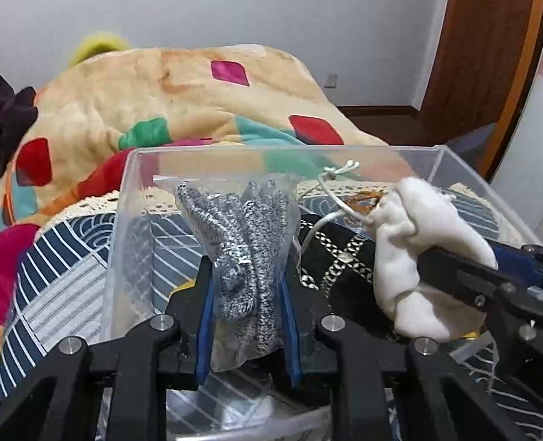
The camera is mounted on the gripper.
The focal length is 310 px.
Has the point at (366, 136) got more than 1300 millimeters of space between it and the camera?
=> no
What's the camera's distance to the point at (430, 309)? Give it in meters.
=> approximately 0.120 meters
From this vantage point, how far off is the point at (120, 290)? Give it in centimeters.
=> approximately 10.3 centimeters
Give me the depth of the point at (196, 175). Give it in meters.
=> approximately 0.179 meters
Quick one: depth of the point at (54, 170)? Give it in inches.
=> approximately 16.3 inches
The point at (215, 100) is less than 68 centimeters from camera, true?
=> yes
